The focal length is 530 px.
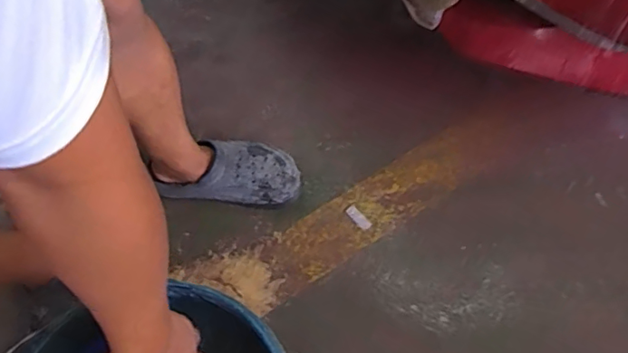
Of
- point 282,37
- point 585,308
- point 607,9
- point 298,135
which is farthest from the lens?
point 282,37

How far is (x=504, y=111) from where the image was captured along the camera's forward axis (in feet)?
3.33

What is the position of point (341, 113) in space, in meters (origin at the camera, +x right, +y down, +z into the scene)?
(0.054, -0.126, 1.060)

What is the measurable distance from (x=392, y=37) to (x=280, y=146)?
0.34 meters

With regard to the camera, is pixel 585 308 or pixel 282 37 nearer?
pixel 585 308

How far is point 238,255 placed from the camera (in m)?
0.96

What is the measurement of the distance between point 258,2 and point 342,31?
0.738 feet

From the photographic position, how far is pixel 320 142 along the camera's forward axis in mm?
1030

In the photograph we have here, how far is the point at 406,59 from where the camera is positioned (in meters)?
1.09

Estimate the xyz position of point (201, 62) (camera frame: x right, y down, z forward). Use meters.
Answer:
(-0.249, -0.254, 1.172)

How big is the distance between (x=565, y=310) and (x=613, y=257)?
126mm

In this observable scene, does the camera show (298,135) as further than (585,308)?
Yes

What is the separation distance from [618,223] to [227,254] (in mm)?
691

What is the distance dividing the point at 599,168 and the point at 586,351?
32.4cm

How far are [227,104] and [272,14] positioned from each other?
25.6 centimetres

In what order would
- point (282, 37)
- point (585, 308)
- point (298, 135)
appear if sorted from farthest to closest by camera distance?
point (282, 37), point (298, 135), point (585, 308)

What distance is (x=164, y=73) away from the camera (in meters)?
0.75

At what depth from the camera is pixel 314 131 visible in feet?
3.42

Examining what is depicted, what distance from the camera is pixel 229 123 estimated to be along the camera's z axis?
107.2cm

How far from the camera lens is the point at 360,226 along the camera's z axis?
3.145ft

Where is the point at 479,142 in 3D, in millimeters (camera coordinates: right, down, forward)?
(310, -64, 996)

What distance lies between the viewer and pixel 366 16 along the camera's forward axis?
1144mm

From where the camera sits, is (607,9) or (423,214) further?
(423,214)
